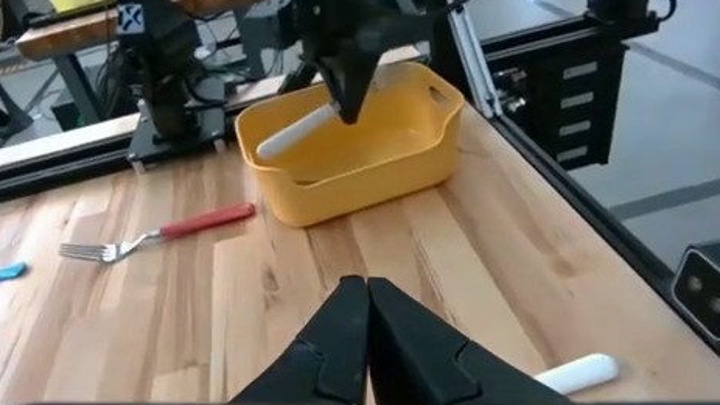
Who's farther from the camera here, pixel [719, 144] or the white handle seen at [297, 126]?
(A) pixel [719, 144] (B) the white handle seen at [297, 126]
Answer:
A
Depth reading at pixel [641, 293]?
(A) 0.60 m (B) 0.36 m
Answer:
B
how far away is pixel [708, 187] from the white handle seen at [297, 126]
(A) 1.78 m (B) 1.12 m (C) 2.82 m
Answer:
A
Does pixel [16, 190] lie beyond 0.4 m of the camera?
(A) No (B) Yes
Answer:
B
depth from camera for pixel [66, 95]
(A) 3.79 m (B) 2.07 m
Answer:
B
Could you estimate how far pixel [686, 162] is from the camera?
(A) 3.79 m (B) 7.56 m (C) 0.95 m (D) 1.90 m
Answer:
D
